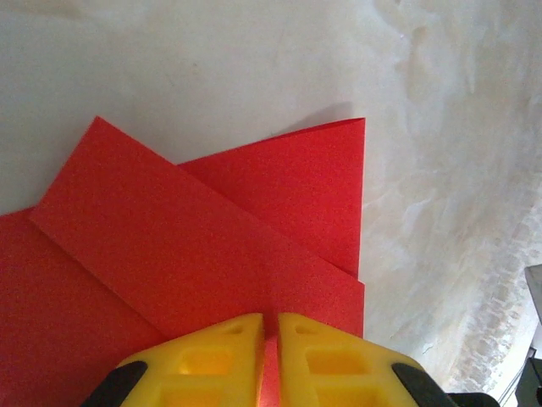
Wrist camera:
Based on the wrist camera, what up or down move of the end effector aligns it with the red paper at (203, 229), in cm? Round it.
Answer:
up: 4
left or right of the gripper, the red paper at (203, 229)?
Answer:
left
How far is the red paper at (203, 229) from me, looking through this camera, in cm? Round it. Digits only.
Answer:
7
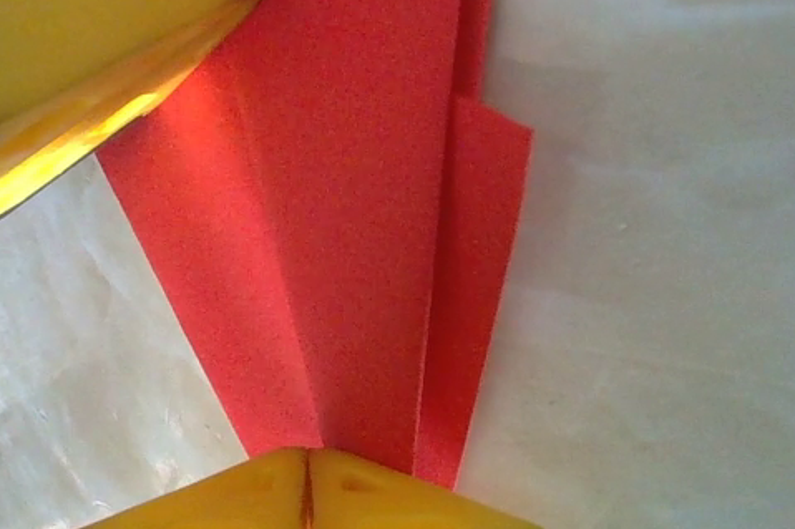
Based on the wrist camera, what up or down move of the end effector aligns it with the folded paper at (354, 160), in cm? Round it.
Answer:
up: 5
How far is the folded paper at (354, 160) from me, looking through this camera, in cm? Round it. Digits only.
Answer:
8
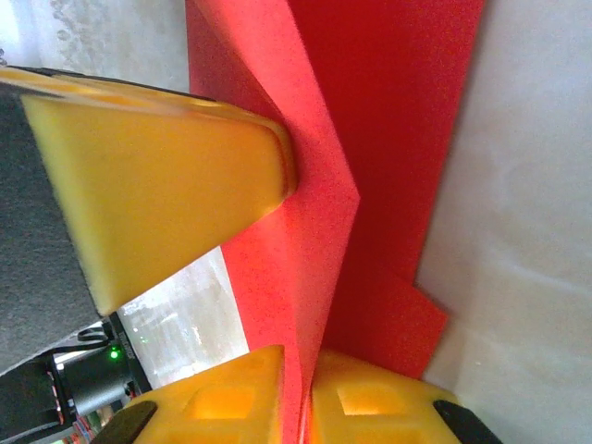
Based on the wrist camera, what up or down move of the end effector aligns it with the paper at (388, 139), in cm? Round it.
Answer:
up: 6
How far is the paper at (388, 139) from me, looking through this camera, in cm? Round it. Digits only.
Answer:
6
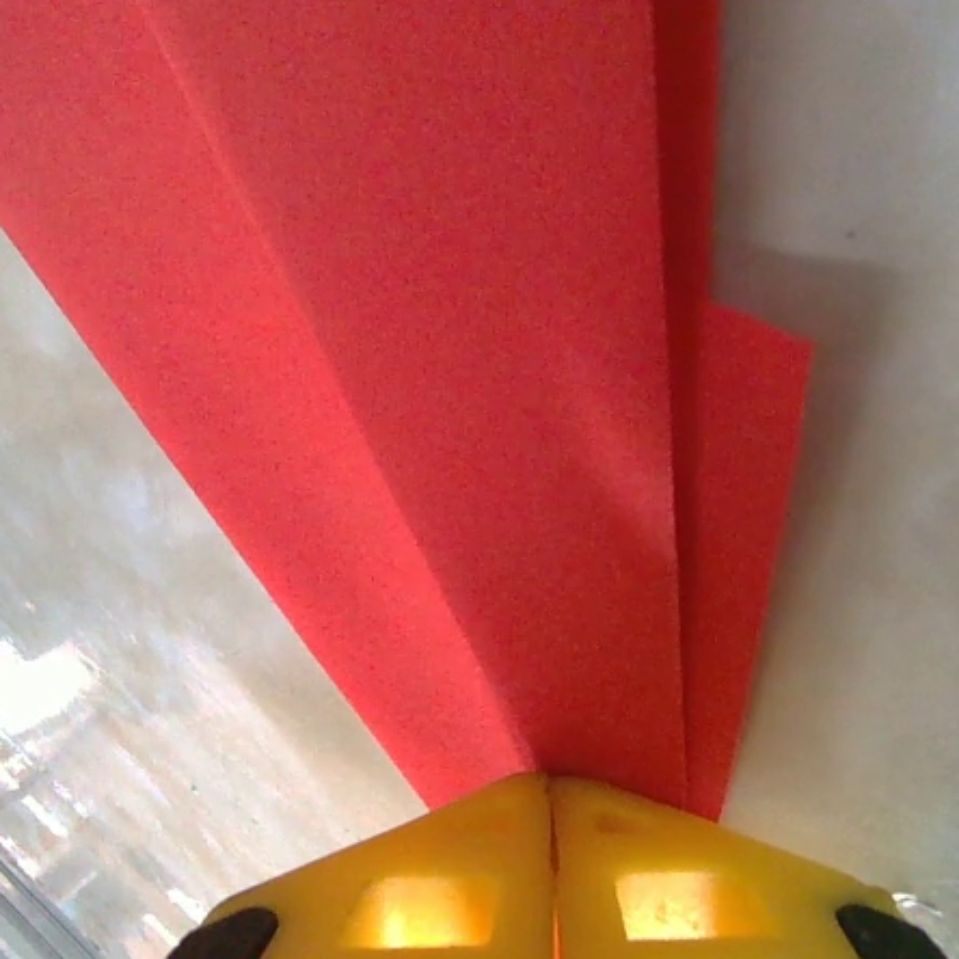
Based on the wrist camera, what up or down move of the end effector aligns it with the paper at (454, 359), in cm? Round it.
Answer:
up: 5
How far is the paper at (454, 359) from me, looking through this camera, in cm? Round it. Digits only.
Answer:
7
